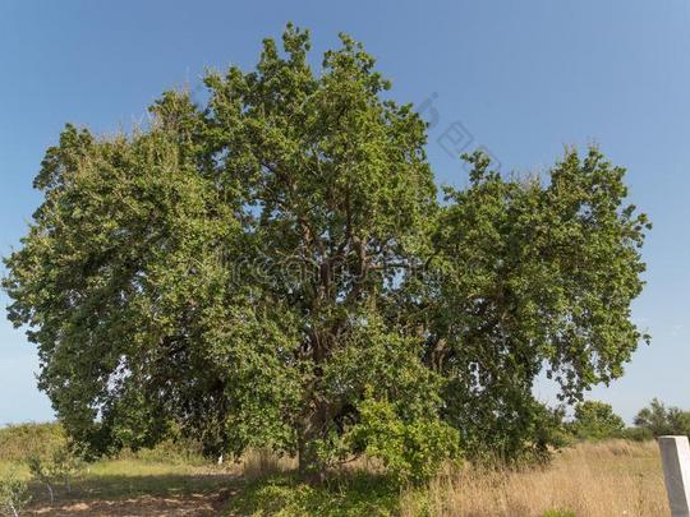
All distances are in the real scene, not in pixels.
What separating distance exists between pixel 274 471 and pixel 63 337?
8.71m

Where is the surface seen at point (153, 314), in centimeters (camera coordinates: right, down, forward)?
(-426, 125, 1201)

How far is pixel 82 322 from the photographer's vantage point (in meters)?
13.2

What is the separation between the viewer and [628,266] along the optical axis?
13.6m

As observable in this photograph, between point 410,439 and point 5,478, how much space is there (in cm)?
1089

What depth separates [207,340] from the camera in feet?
40.0

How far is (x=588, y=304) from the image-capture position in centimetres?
1277

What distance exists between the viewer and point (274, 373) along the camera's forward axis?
12462 millimetres

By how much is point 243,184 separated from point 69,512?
10402mm

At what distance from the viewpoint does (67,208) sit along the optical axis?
1326cm

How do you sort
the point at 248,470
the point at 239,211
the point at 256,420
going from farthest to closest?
the point at 248,470 > the point at 239,211 > the point at 256,420

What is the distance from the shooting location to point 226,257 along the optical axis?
13953 mm

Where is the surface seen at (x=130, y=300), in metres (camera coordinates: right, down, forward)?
(-5.00, 0.98, 12.59)

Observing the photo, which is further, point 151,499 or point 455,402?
point 151,499

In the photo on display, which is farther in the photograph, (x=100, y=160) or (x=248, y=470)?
(x=248, y=470)

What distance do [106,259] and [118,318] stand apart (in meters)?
1.81

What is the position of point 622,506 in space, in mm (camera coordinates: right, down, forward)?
(4586, 4089, 8845)

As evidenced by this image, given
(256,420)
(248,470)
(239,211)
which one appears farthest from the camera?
(248,470)

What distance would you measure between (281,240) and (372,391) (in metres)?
5.19

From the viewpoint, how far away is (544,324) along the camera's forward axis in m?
12.6

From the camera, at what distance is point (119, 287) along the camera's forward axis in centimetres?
1343

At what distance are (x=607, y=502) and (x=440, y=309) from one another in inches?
242

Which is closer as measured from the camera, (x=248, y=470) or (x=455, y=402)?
(x=455, y=402)
